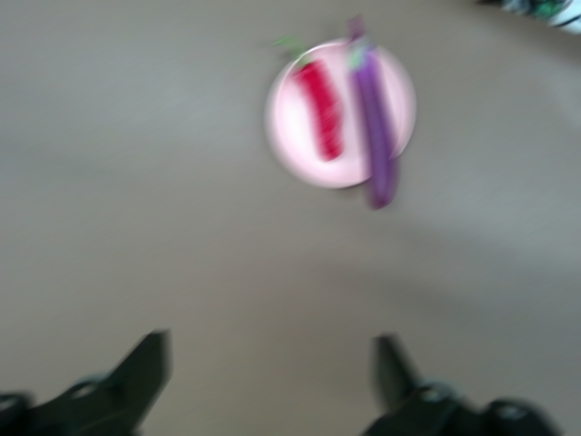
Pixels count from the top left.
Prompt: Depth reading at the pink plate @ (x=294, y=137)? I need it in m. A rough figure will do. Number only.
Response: 0.52

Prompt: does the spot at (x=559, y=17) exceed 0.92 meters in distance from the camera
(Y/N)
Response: N

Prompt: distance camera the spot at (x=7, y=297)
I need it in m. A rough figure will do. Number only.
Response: 0.58

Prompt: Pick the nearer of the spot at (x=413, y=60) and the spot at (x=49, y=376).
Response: spot at (x=413, y=60)

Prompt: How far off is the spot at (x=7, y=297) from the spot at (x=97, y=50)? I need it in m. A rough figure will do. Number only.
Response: 0.42

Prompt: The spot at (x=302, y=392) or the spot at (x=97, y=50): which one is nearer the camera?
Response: spot at (x=97, y=50)

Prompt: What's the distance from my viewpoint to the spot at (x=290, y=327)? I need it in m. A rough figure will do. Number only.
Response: 0.58

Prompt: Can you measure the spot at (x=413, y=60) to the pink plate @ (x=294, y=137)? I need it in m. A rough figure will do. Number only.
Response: 0.21

